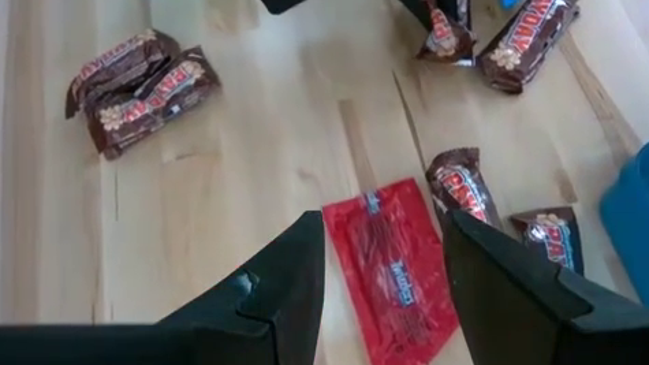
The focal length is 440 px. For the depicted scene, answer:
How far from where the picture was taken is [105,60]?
325 millimetres

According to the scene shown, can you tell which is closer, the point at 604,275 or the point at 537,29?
the point at 604,275

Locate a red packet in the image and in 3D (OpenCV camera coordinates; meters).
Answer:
(388, 272), at (0.038, 0.053, 0.266)

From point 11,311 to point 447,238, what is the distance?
31.6 centimetres

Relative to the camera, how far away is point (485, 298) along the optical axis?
0.081 metres

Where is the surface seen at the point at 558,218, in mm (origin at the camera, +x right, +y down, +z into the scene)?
(140, 21, 259)

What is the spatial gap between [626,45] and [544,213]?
0.142 metres

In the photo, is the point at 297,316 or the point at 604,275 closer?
the point at 297,316

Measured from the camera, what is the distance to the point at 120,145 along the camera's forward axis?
1.043 ft

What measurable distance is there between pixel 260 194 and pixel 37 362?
26.7 cm

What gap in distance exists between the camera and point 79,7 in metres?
0.381

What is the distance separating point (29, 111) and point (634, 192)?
0.411 meters

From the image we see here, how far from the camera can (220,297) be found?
67 mm

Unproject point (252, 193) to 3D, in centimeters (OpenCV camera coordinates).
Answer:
(-4.8, 0.7, 30.5)

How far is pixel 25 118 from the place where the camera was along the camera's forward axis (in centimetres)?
35.3

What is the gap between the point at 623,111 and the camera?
0.919 ft

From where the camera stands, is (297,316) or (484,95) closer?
(297,316)

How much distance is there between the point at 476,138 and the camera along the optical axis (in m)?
0.291
